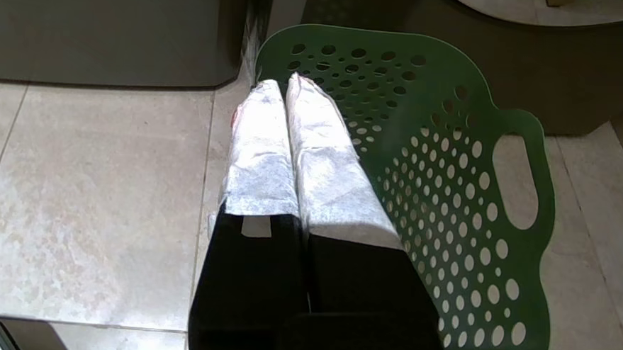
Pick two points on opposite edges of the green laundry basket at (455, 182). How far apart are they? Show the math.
Real span ≈ 35.2 cm
Endpoints: (348, 28), (549, 317)
Span in pixels = √((549 - 348)² + (317 - 28)²) = 352 px
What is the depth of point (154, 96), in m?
0.831
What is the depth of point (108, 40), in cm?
71.4
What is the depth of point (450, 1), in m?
0.579
